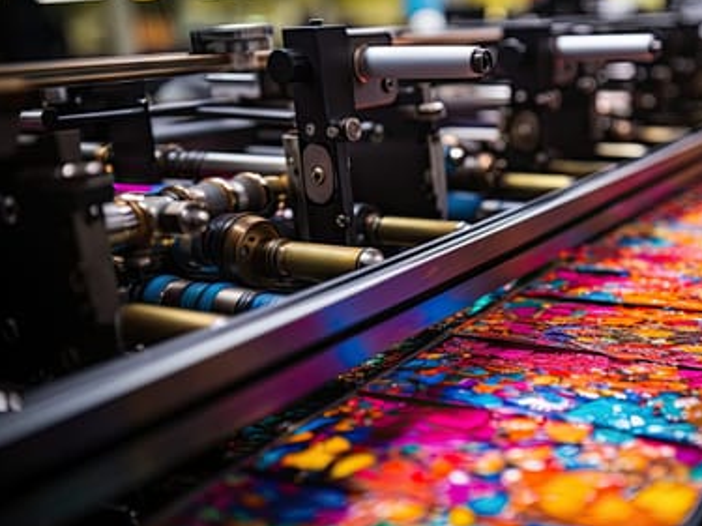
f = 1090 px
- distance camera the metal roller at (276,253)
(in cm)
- roughly 88.3 centimetres
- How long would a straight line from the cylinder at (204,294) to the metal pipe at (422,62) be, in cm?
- roughly 25.6 centimetres
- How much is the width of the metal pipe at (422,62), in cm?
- roughly 2.5 centimetres
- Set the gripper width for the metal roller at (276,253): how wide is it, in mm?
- roughly 47 millimetres
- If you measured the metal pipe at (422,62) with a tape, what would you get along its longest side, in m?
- roughly 0.111 metres
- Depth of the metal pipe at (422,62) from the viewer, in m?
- roughly 0.903 metres
